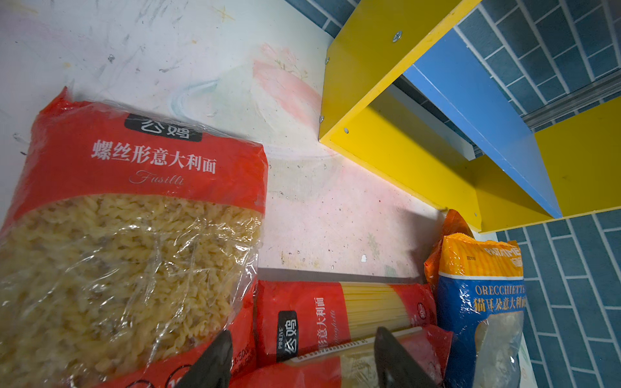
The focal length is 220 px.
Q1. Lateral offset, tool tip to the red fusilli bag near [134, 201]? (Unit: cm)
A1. left: 10.7 centimeters

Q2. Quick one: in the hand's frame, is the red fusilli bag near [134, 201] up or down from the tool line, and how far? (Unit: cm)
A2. up: 3.0 centimeters

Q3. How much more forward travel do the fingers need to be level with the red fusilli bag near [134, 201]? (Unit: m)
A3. 0.069 meters

